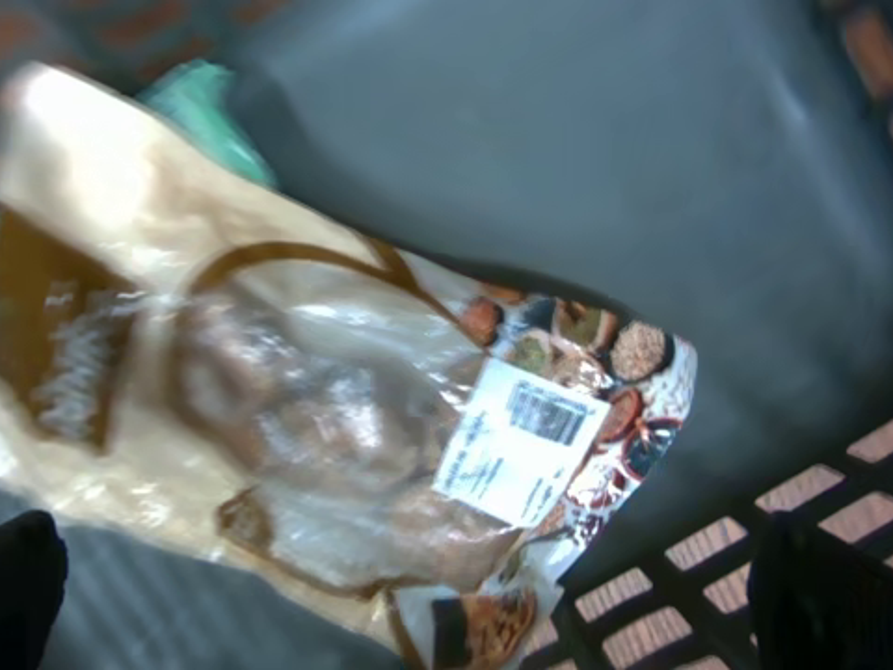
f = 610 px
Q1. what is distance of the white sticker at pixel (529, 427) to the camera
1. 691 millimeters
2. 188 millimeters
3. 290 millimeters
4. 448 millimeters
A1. 2

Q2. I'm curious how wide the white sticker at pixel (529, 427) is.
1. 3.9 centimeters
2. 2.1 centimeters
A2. 1

